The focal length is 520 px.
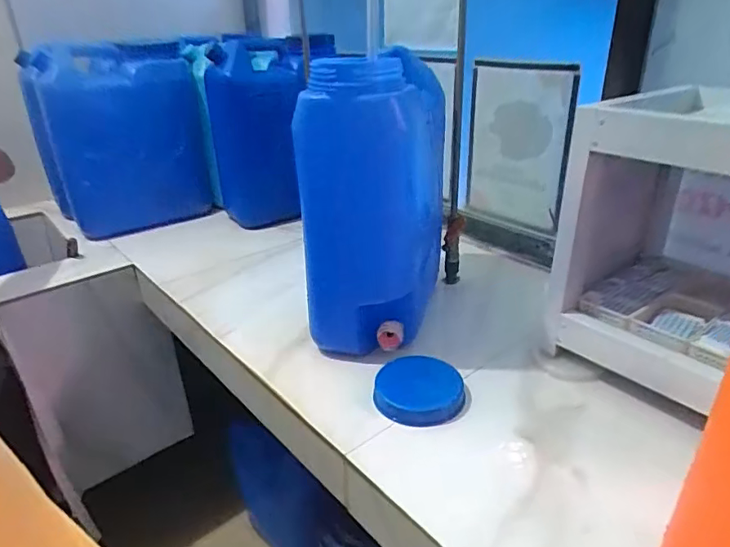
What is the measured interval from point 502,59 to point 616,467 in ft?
2.350

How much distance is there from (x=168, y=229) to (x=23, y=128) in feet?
1.629

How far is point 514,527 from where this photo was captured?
53.8 cm

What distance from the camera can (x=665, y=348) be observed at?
0.672 m

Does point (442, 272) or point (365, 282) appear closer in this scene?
point (365, 282)

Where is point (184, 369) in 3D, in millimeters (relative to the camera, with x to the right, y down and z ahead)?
(-428, 228, 1242)

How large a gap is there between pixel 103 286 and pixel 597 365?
97.1 centimetres

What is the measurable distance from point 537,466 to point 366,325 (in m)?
0.302

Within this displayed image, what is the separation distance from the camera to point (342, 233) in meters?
0.737

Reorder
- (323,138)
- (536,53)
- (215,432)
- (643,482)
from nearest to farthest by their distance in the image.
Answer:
(643,482), (323,138), (536,53), (215,432)

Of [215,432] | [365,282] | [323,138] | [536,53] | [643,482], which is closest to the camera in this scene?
[643,482]

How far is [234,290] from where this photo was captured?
3.561ft

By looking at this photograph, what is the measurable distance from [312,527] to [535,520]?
917mm

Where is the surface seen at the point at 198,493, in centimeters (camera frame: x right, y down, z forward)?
(-45.7, 60.6, 143.9)

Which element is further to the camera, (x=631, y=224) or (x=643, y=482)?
(x=631, y=224)

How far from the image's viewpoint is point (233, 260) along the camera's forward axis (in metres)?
1.174

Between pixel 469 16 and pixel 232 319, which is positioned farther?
pixel 232 319

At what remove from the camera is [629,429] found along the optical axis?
645mm

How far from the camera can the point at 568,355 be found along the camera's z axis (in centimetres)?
74.4

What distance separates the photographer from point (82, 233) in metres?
1.290

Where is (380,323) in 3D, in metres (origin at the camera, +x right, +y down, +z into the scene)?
(0.023, 0.075, 0.780)

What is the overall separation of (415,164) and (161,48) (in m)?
0.892

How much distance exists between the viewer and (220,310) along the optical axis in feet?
3.553
